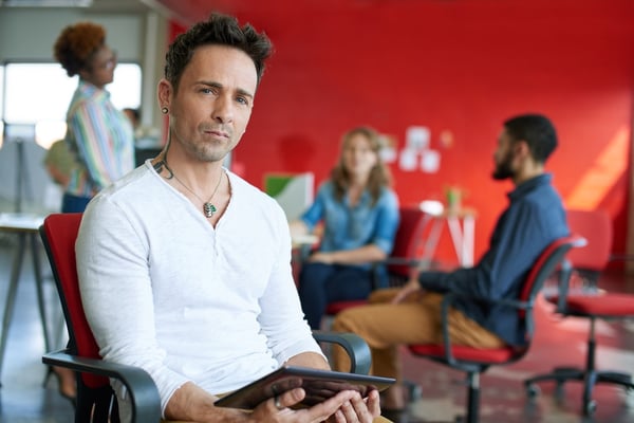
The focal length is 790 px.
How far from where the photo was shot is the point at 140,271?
5.15 feet

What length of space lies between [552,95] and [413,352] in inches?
298

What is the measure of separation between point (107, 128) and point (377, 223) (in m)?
1.54

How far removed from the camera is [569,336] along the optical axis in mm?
5879

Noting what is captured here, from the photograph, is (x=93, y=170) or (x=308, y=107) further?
(x=308, y=107)

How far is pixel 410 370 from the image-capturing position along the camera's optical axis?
459 centimetres

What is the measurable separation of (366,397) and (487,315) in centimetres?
156

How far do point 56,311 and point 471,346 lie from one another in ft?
10.9

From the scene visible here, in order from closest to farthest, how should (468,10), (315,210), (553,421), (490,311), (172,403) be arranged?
(172,403)
(490,311)
(553,421)
(315,210)
(468,10)

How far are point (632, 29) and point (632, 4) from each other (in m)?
0.42

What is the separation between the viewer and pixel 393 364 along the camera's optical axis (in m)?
3.63

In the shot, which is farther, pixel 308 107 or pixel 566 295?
pixel 308 107

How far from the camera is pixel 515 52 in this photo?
32.9ft

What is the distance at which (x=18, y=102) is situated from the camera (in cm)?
1148

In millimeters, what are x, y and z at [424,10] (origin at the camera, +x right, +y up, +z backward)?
(1370, 2572, -10133)

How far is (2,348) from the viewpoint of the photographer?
3.91 m

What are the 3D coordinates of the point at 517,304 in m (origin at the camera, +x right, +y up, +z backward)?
(0.75, -0.34, -2.96)

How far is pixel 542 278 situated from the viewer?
9.75 ft

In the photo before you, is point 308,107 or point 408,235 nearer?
point 408,235

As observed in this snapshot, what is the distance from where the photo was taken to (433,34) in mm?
10141

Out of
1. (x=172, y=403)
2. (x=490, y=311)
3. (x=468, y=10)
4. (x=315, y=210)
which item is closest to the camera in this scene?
(x=172, y=403)

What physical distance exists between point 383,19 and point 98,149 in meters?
7.50

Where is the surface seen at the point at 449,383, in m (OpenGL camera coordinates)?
(0.72, -0.94, -4.32)
